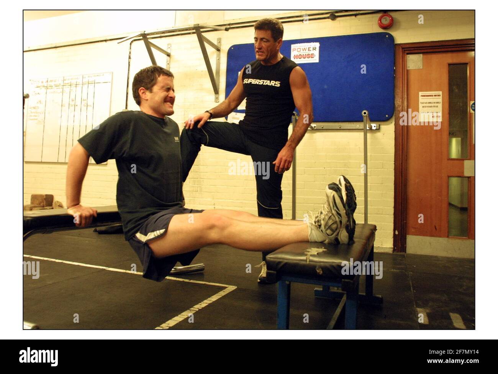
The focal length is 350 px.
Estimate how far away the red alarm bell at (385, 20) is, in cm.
357.6
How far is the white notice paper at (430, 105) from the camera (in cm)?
357.8
